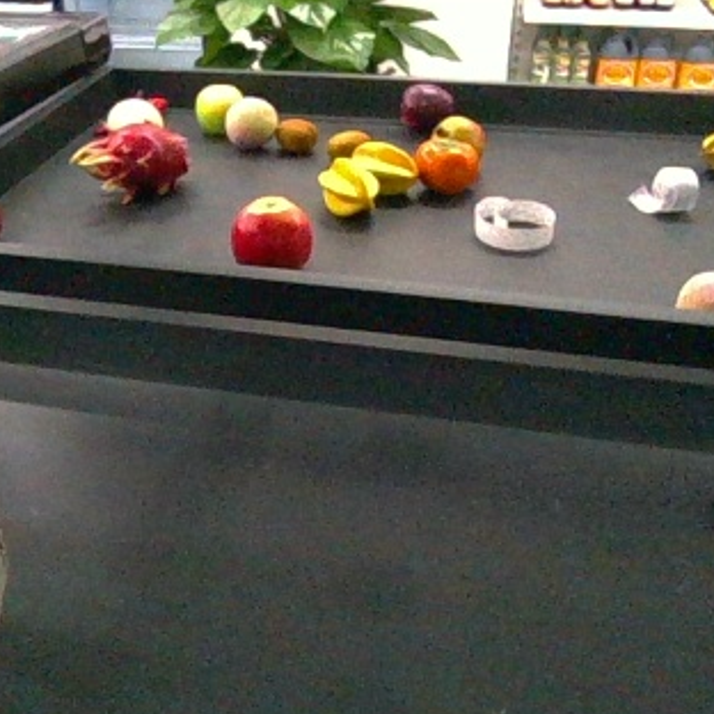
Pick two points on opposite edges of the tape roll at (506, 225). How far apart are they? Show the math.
Real size ≈ 9.6 cm
Edge pixels: (474, 221), (552, 229)
Size in the image = sqrt((552 - 474)^2 + (229 - 221)^2) = 78 px
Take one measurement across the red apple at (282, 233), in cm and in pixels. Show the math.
Real size ≈ 9.4 cm
Edge pixels: (232, 233), (312, 233)
Size in the image = 312 - 232 = 80 px
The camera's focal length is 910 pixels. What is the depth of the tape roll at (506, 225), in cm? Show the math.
Depth = focal length * real size / size in the image = 910 * 9.6 / 78 = 112.0 cm
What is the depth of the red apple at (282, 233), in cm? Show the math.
Depth = focal length * real size / size in the image = 910 * 9.4 / 80 = 106.9 cm
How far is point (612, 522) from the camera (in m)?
0.69
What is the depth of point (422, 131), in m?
1.51
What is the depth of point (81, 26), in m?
1.61
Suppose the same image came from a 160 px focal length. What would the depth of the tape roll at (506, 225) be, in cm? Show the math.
Depth = focal length * real size / size in the image = 160 * 9.6 / 78 = 19.7 cm
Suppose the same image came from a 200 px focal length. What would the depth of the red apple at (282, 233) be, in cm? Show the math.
Depth = focal length * real size / size in the image = 200 * 9.4 / 80 = 23.5 cm
